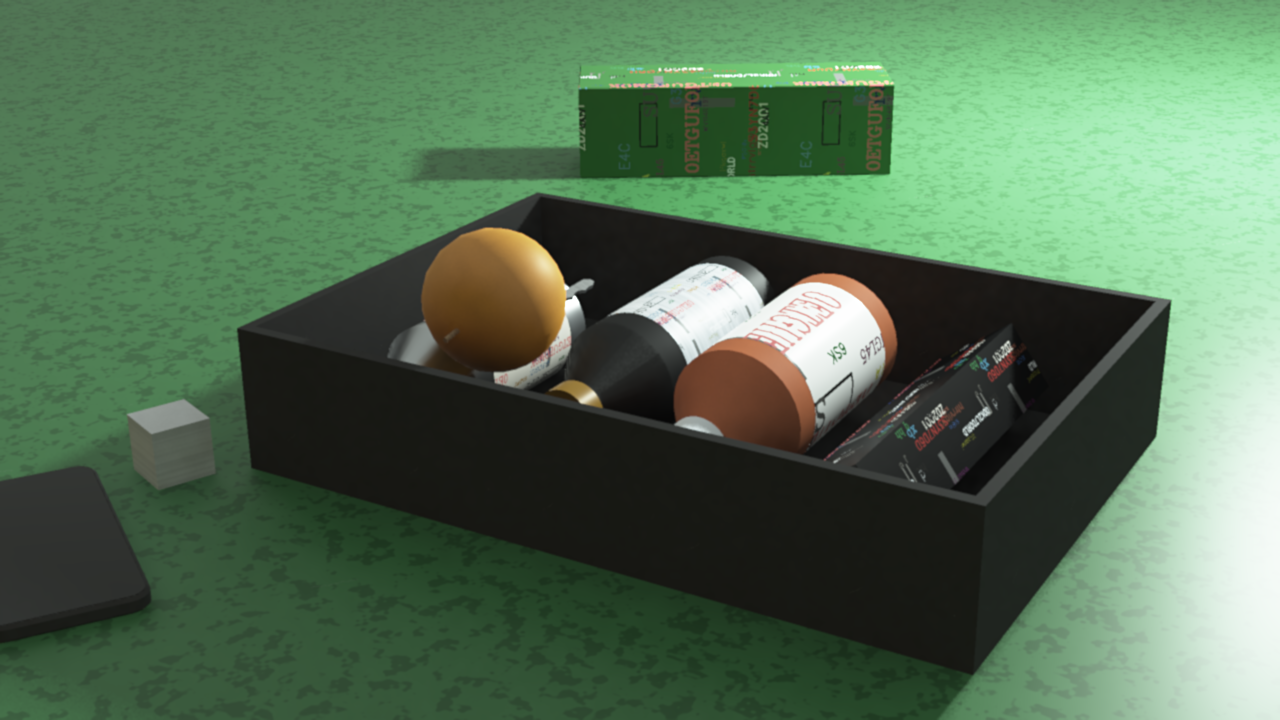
The surface at (x=977, y=395) is how far from the camera, in cm? Round it. Answer in JSON. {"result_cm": 83}
i need the depth for the block at (x=171, y=444)
Report lengths in cm. Round it. Answer in JSON. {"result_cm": 85}
The bottle at (x=791, y=366) is how far from the box at (x=735, y=120), in cm? Round it. Answer in JSON. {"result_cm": 55}
How far into the scene is the bottle at (x=791, y=366), counting from the camera, in cm? Round it. Answer in JSON. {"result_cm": 81}
How far does the camera sit from the box at (x=735, y=120), in cm? Round it. Answer in JSON. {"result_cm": 133}
Which of the surface at (x=831, y=146) and the surface at (x=616, y=298) is at the front, depth-wise? Answer in JSON. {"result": "surface at (x=616, y=298)"}
Estimate the camera's range to the surface at (x=453, y=10). Report lengths in cm. Round it. Answer in JSON. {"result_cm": 197}
